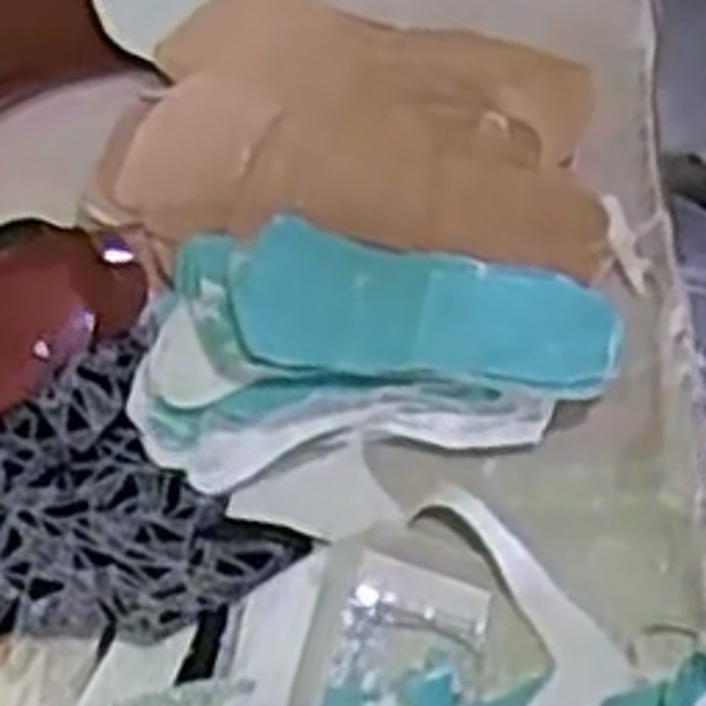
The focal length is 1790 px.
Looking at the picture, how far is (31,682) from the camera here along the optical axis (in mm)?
703

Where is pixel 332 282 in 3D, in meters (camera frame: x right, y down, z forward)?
(-0.009, -0.030, 0.773)

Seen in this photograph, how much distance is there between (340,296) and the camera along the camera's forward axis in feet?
2.511

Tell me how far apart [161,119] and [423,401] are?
0.183 meters

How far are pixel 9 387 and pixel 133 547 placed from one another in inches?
3.53

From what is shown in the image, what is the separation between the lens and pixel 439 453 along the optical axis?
2.498ft

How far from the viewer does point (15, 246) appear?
788mm

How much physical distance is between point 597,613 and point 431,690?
80 millimetres

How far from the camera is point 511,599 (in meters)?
0.725

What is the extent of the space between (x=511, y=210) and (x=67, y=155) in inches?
8.23

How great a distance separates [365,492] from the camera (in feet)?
2.485

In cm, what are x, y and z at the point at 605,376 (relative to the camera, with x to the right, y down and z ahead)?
(10.6, 1.0, 75.5)

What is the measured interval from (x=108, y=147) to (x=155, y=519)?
182 millimetres

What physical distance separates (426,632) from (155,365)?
0.161 metres

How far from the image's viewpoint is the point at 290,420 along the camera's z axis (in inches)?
29.68

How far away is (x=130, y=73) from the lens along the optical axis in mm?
853

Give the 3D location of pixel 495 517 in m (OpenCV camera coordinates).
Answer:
(0.058, 0.067, 0.738)

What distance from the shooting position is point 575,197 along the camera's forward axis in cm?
80.9
